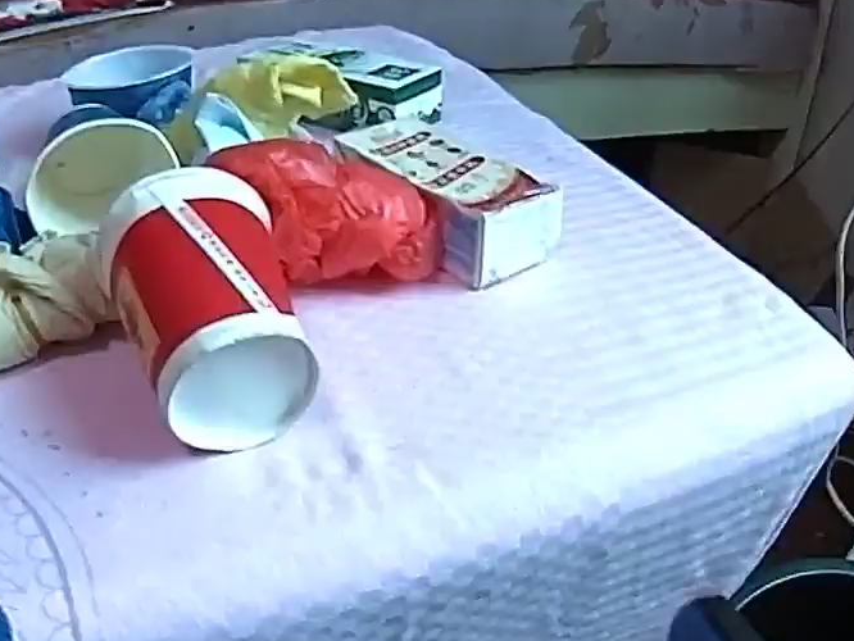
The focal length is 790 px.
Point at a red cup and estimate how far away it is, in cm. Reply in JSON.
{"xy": [216, 309], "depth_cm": 23.1}
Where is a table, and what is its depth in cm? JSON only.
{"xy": [484, 427], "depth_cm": 26.3}
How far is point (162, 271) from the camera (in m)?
0.244
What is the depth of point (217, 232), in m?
0.252
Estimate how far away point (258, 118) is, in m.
0.378
